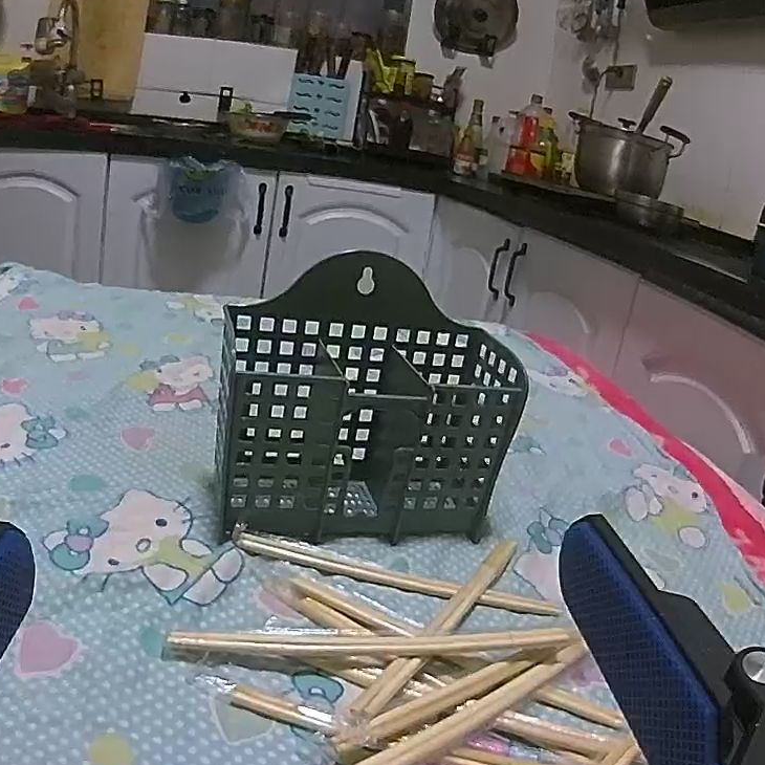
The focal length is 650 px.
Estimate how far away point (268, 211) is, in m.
1.54
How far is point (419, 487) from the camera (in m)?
0.38
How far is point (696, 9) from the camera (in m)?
1.17
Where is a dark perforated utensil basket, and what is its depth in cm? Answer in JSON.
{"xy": [308, 449], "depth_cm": 35.5}
